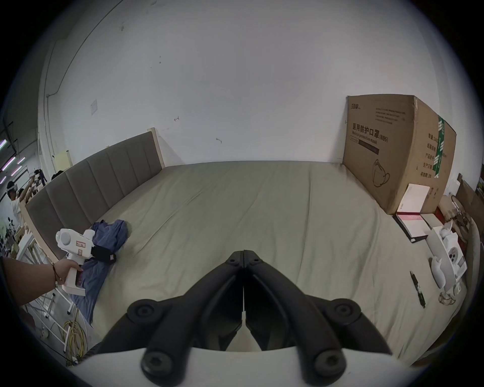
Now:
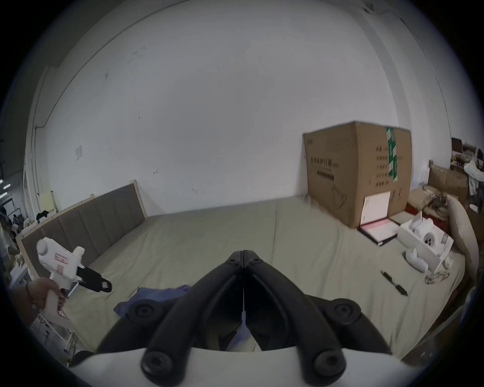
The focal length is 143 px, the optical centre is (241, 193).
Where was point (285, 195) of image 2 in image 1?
[318, 160]
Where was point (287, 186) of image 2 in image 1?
[322, 150]
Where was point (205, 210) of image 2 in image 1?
[228, 162]
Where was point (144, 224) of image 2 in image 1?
[160, 174]
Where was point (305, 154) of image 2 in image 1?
[347, 119]
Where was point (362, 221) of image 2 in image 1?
[399, 209]
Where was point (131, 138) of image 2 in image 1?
[151, 84]
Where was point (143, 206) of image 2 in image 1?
[161, 156]
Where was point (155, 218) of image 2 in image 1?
[173, 168]
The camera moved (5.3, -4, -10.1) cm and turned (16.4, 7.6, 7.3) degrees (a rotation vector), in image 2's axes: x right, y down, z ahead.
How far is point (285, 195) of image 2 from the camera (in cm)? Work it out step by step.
Match in image 1: (318, 160)
Lens distortion: too large to triangulate
Estimated depth ~ 113.2 cm
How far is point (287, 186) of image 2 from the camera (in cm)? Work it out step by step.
Match in image 1: (322, 150)
Lens distortion: too large to triangulate
Estimated depth ~ 111.0 cm
